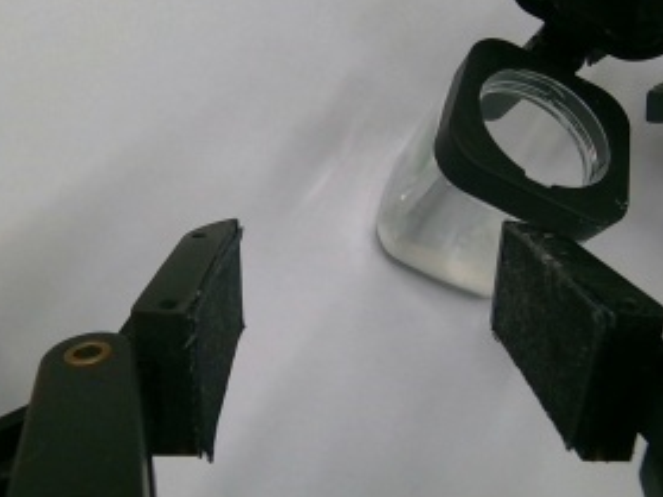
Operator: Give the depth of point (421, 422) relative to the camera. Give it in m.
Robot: 0.219
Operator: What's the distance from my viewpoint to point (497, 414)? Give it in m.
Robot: 0.230
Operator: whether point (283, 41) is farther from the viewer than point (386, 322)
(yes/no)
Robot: Yes.
